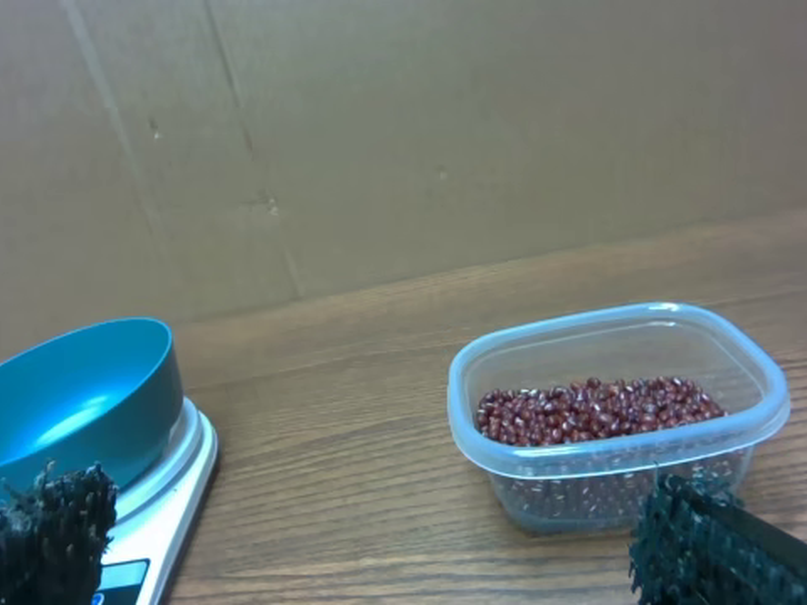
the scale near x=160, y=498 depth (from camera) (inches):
13.9
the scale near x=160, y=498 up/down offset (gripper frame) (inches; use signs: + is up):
-7.6
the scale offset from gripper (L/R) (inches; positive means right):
-5.7
